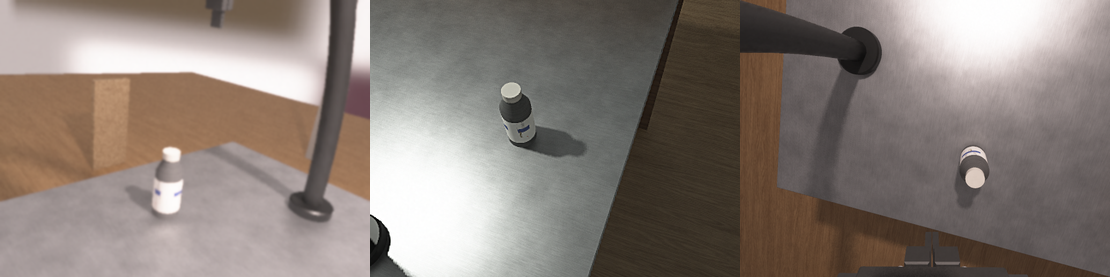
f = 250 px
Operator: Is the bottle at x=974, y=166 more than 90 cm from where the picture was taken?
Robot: no
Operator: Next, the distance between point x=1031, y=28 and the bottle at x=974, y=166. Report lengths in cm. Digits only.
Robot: 27.0
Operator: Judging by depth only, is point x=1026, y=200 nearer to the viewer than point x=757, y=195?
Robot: yes
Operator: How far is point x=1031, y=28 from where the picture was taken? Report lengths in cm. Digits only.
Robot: 44.4
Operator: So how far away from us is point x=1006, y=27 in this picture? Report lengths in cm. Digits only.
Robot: 45.0
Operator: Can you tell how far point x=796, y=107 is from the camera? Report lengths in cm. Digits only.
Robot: 55.1
